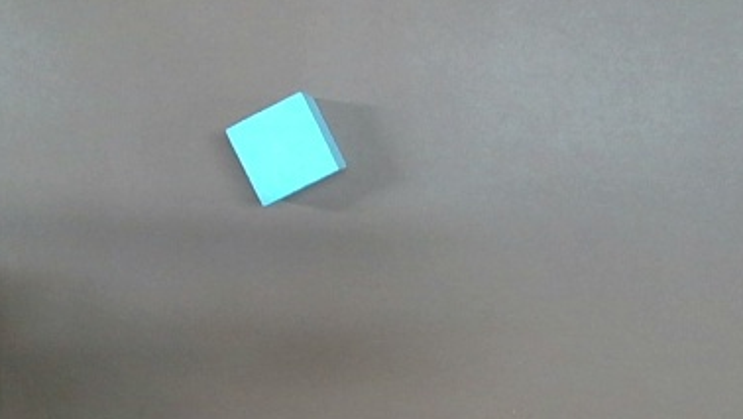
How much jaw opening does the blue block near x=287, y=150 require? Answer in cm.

Somewhere near 6.3 centimetres.

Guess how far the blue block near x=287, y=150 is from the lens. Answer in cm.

The camera is 51.7 centimetres from the blue block near x=287, y=150.

